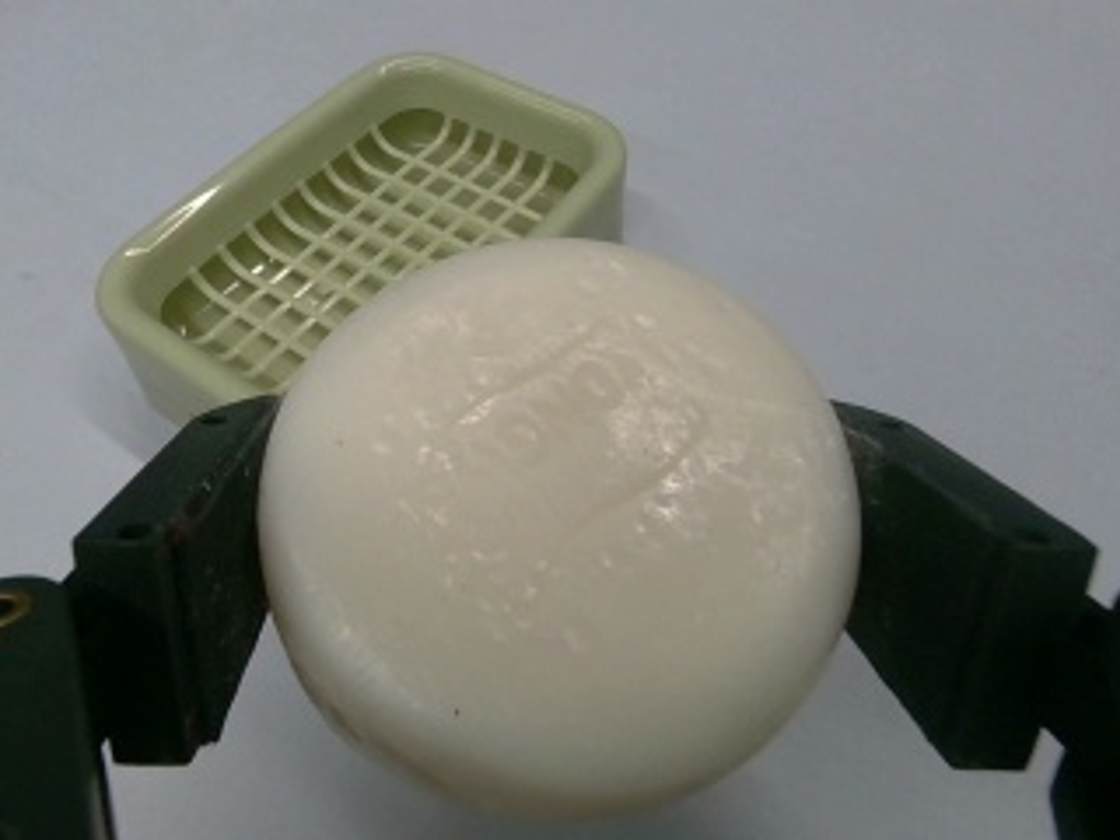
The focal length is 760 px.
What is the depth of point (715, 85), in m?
0.254
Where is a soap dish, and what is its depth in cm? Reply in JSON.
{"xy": [435, 162], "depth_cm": 22.2}
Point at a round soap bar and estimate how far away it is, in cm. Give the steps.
Position in the image: (558, 516)
Opposite edges: (260, 528), (855, 528)
Size in pixels = 855 - 260 = 595 px
True size ≈ 6.0 cm
Depth = focal length · true size / size in pixels = 760 · 6.0 / 595 = 7.7 cm
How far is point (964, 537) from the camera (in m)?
0.071
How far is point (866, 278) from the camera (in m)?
0.205
